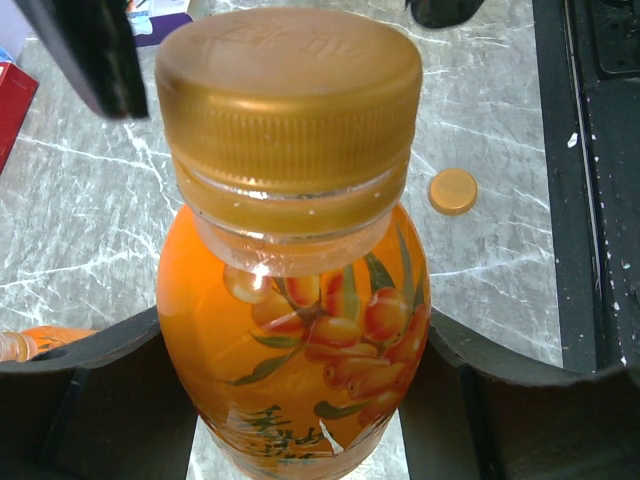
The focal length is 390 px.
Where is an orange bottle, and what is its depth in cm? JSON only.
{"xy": [294, 300], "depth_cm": 6.4}
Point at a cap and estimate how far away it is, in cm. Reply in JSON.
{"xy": [290, 104], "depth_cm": 4.4}
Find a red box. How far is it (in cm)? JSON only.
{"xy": [18, 87], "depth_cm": 52.9}
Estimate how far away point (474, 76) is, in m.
0.375
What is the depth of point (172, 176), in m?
0.433
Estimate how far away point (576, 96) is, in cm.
34.6
